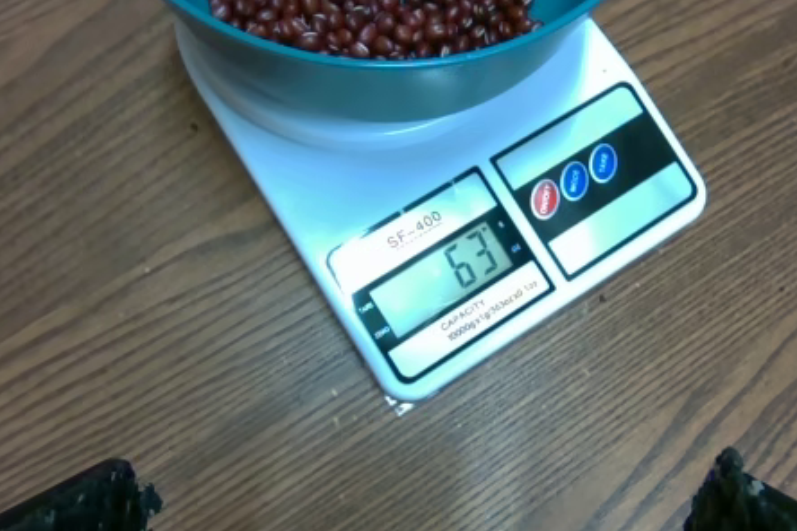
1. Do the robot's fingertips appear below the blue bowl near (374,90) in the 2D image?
Yes.
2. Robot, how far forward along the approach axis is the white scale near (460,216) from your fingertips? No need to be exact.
5 inches.
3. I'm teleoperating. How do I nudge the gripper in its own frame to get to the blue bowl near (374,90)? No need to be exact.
1 inch left, then 2 inches up, then 4 inches forward.
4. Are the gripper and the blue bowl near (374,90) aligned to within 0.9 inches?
No.
